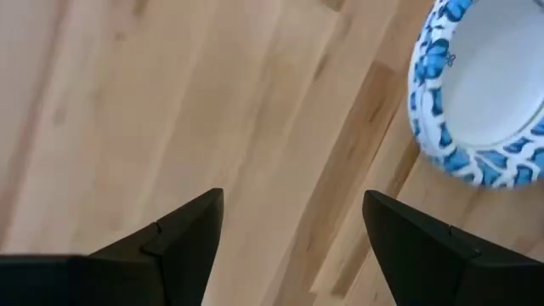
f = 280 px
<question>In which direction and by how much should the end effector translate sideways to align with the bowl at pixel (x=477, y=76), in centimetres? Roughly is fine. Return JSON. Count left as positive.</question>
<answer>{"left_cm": -18}</answer>
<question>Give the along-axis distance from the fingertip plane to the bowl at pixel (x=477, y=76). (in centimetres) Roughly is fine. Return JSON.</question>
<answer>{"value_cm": 17}</answer>
